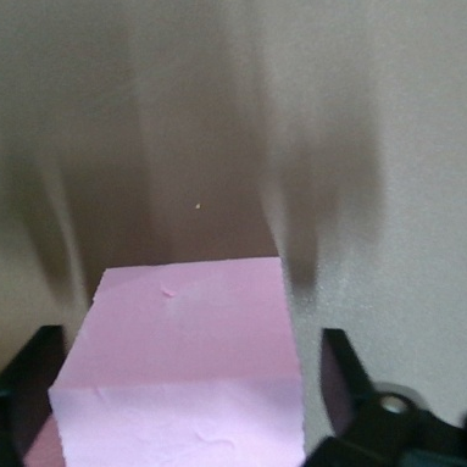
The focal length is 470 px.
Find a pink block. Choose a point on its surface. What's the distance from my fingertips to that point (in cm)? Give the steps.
Where the fingertips would meet: pixel (192, 358), depth ≈ 16.4 cm
Pink block: pixel (178, 376), depth ≈ 11.0 cm
Forward = object depth − fingertip depth = 11.0 − 16.4 = -5.4 cm
Right of the fingertips ≈ 0.0 cm
Down from the fingertips ≈ -1.6 cm
Total distance = √(forward² + right² + down²) = √((-5.4)² + 0.0² + (-1.6)²) = 5.6 cm
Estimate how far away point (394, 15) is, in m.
0.137
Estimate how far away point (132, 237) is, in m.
0.163
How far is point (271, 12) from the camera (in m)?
0.139
